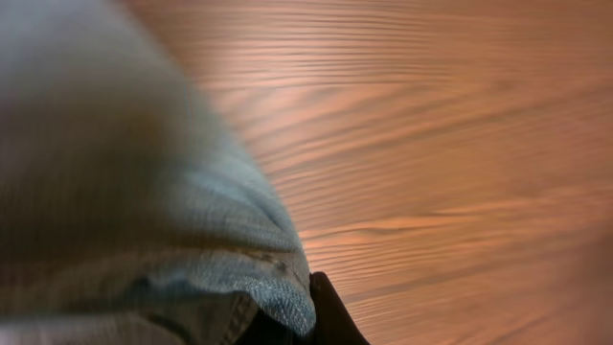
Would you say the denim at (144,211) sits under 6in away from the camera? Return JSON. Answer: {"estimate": false}
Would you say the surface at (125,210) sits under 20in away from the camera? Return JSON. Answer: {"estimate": true}
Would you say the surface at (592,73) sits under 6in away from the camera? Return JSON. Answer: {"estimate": false}
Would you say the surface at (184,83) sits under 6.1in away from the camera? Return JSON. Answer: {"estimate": false}
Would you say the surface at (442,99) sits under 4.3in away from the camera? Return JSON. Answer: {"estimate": false}
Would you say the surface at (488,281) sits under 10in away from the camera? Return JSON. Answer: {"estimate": false}
